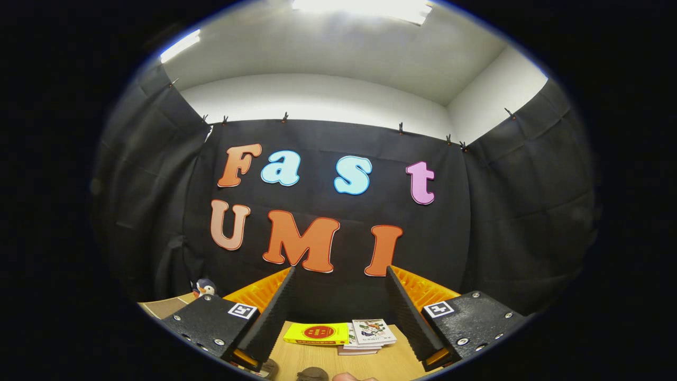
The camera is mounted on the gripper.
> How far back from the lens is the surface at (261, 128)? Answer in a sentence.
The depth is 42.6 inches.
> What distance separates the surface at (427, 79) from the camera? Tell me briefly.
Approximately 64.8 inches.
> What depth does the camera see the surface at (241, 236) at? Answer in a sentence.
I'd say 32.4 inches.
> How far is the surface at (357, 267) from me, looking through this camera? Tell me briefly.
31.1 inches.
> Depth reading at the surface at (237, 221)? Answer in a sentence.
It's about 33.3 inches away.
